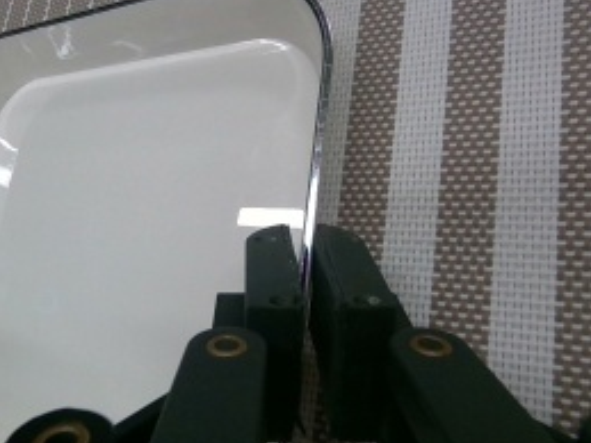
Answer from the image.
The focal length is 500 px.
The spot at pixel column 436, row 1 lies at a distance from the brown-and-white striped placemat located at column 519, row 135 of about 1.6 in.
The estimated depth of the brown-and-white striped placemat located at column 519, row 135 from the camera is 4.2 in.
The segment joining the white square tray located at column 117, row 247 and the spot at pixel column 532, row 165 has a length of 4.1 in.
The depth of the spot at pixel column 133, row 188 is 5.4 in.
